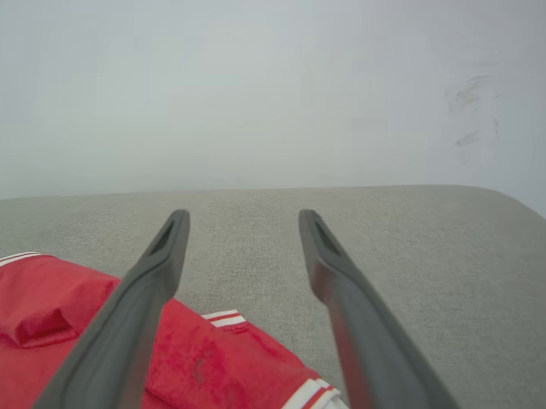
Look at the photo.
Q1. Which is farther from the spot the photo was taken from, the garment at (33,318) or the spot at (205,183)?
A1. Farther: the spot at (205,183)

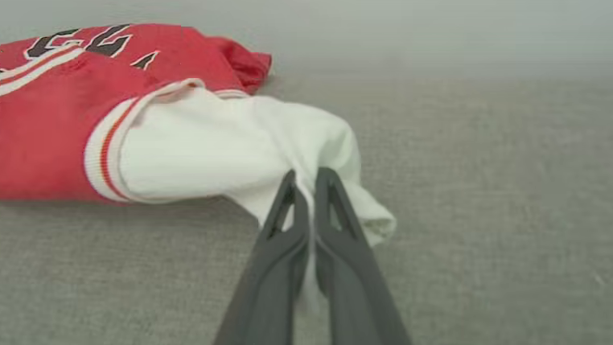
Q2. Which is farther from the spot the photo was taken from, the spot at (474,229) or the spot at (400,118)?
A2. Farther: the spot at (400,118)

